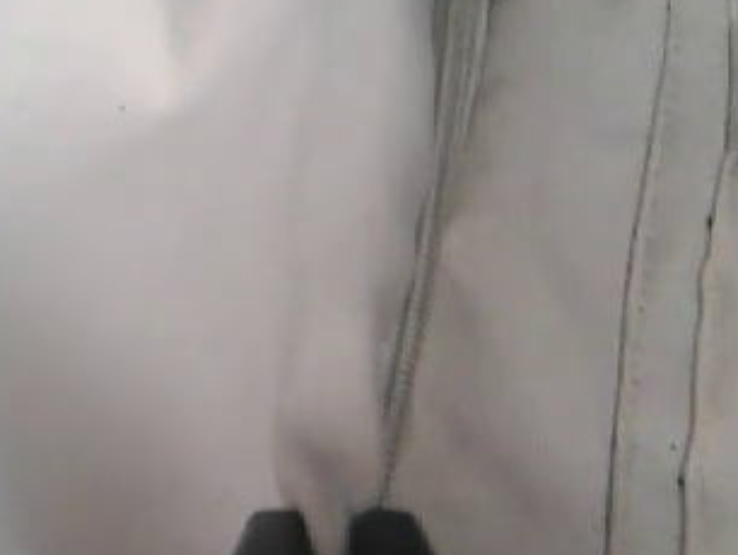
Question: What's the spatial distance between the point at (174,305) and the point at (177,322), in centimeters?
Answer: 0.4 centimeters

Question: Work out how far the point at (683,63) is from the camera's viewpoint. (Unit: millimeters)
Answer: 233 millimeters

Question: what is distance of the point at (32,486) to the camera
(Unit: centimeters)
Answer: 19.1 centimeters

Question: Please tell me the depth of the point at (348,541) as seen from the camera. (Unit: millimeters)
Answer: 108 millimeters

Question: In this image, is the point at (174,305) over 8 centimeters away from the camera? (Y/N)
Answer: Y

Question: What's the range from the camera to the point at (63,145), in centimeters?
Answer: 23.2 centimeters

